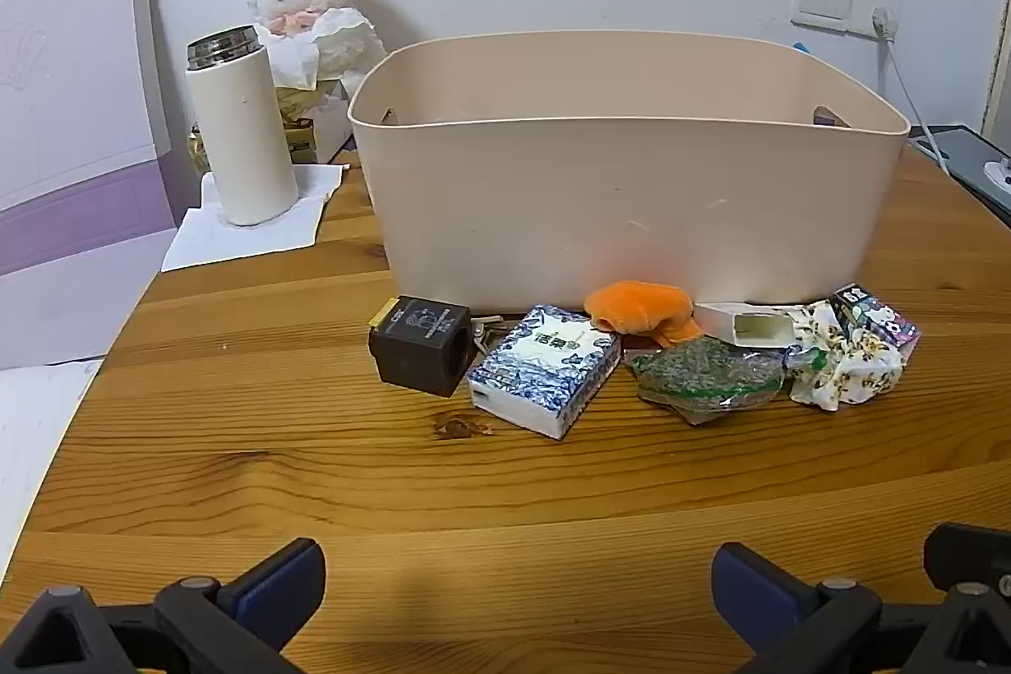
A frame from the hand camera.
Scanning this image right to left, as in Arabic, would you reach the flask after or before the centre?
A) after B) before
A
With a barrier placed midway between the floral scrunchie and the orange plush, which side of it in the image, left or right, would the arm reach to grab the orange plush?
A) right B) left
B
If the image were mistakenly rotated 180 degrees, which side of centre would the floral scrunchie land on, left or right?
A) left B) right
A
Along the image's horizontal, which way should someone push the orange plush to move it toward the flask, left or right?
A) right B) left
B
